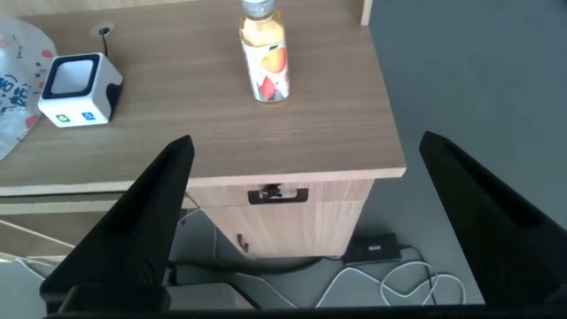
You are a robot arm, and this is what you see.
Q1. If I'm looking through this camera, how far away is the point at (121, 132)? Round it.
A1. Its depth is about 20 inches.

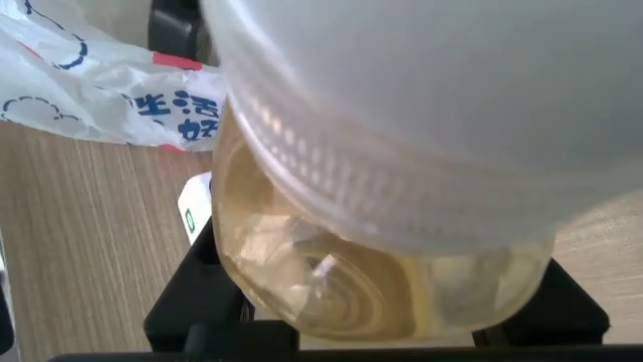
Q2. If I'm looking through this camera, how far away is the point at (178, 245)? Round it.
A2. Its depth is about 10 inches.

